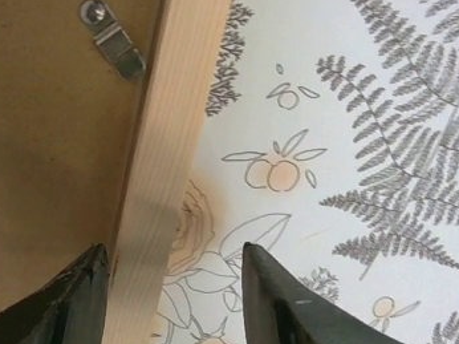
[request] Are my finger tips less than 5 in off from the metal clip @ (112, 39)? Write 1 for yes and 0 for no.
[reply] 1
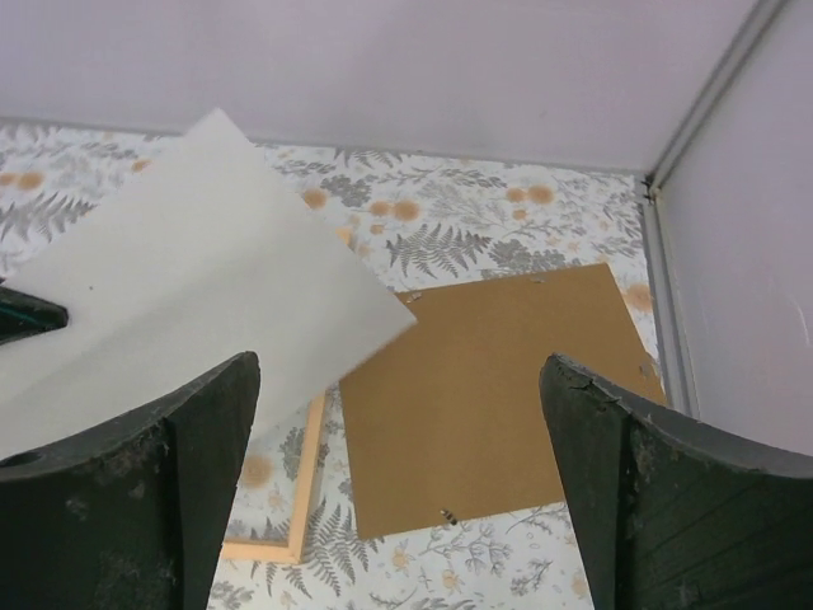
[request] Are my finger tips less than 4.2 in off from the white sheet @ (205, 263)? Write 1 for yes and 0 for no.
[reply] 0
